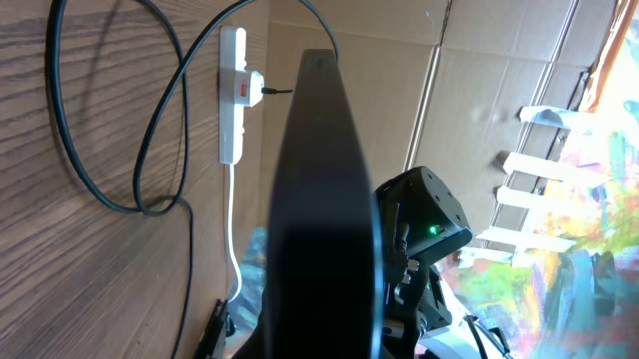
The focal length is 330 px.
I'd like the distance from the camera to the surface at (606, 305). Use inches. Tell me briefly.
Somewhere near 45.9 inches.
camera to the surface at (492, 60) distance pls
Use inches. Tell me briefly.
The camera is 33.1 inches from the surface at (492, 60).
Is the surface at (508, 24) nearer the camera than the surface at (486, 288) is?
yes
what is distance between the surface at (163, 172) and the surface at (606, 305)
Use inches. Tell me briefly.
It's about 60.4 inches.
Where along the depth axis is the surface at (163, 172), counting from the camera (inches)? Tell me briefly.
Roughly 12.9 inches from the viewpoint.
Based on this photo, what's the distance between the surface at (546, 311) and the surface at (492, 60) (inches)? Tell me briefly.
Close to 37.2 inches.
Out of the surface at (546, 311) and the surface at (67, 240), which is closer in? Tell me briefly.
The surface at (67, 240), it seems.
